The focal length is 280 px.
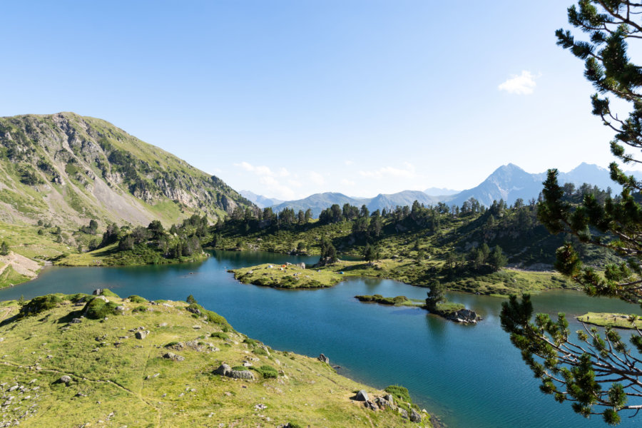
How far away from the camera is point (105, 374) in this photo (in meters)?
30.9

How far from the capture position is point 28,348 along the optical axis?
34.9m

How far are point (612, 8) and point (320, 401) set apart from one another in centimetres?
4065

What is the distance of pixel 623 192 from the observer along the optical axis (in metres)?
11.6

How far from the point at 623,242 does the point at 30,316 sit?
7533 cm

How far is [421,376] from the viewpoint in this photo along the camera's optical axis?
56594 millimetres

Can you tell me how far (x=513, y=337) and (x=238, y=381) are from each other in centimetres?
3031

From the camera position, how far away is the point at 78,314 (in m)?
44.4

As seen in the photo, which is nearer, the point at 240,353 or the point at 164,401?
the point at 164,401

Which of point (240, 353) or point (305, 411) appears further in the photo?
point (240, 353)

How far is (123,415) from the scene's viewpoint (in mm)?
24484

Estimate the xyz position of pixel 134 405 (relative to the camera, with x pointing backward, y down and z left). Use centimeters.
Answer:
(-2611, 1810, 1763)

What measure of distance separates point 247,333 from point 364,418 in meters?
50.2

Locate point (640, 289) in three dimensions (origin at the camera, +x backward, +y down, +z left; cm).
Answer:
(-1153, 317, -1335)

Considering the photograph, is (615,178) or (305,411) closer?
(615,178)

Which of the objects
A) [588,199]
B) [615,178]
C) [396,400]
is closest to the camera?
[588,199]

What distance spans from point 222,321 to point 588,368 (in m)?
59.2

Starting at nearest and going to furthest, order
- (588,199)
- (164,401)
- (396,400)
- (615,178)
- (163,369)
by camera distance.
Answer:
(588,199) < (615,178) < (164,401) < (163,369) < (396,400)

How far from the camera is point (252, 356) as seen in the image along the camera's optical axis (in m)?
41.4

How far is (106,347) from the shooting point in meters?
36.2

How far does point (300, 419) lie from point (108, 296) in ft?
163

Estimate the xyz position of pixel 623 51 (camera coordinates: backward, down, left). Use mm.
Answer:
(-11680, -6860, -12800)

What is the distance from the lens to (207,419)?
81.4 ft
